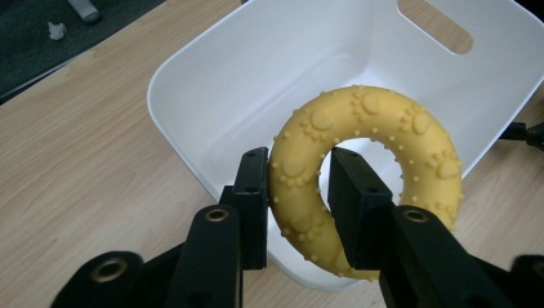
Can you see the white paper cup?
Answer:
no
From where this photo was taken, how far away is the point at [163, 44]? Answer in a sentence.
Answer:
I'd estimate 369 mm.
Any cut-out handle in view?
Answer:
yes
